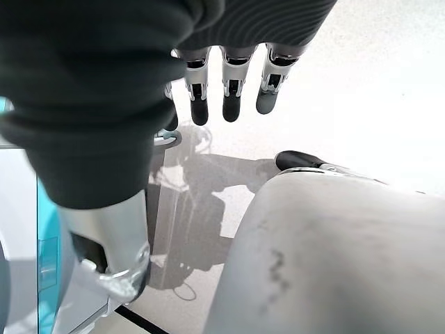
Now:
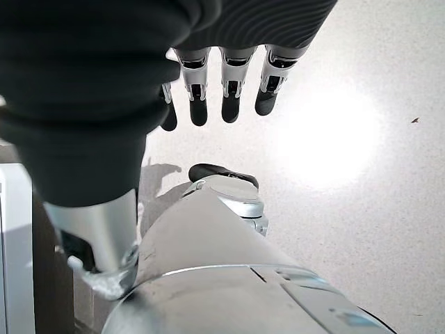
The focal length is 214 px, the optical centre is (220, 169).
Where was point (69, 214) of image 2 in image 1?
on the gripper
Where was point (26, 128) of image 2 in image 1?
on the gripper
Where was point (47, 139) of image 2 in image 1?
on the gripper
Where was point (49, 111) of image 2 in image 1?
on the gripper
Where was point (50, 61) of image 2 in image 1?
on the gripper
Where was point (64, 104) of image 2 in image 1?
on the gripper
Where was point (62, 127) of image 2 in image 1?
on the gripper
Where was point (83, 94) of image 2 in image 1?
on the gripper
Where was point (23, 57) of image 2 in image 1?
on the gripper
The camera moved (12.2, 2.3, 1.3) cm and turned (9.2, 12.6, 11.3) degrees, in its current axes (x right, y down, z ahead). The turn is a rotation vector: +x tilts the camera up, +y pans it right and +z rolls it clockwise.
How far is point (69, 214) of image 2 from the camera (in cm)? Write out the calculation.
Same point in image 1: it moves with the camera, so can't triangulate
Depth by eye ~ 5.9 cm
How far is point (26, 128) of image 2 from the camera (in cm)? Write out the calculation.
Same point in image 1: it moves with the camera, so can't triangulate
Depth by eye ~ 4.5 cm
